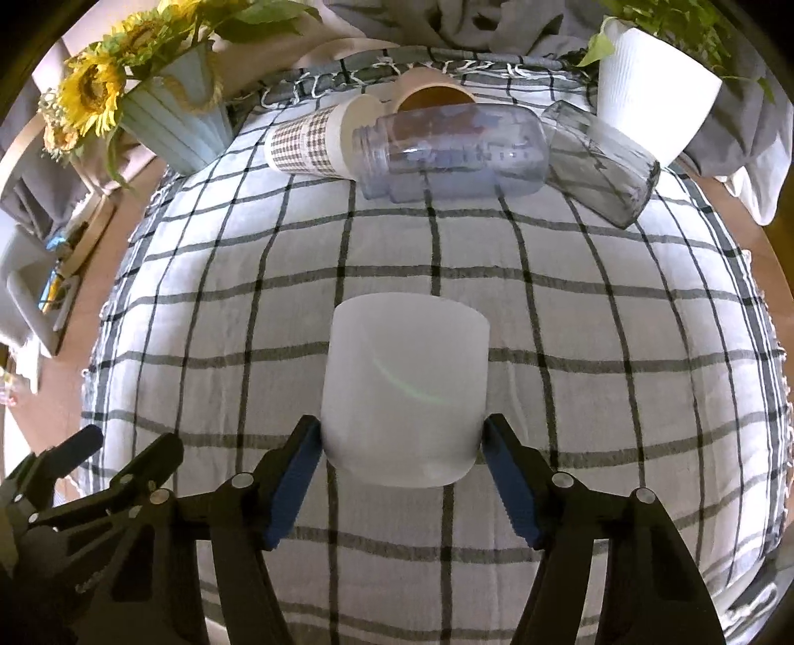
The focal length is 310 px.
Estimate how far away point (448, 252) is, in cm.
18.6
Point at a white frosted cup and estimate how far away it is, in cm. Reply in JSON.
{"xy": [405, 391], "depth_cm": 9.4}
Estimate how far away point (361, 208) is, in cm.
21.0
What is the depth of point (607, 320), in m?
0.156
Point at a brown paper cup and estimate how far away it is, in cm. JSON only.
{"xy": [431, 97], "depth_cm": 17.2}
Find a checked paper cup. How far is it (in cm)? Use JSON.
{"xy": [310, 144], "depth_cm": 18.1}
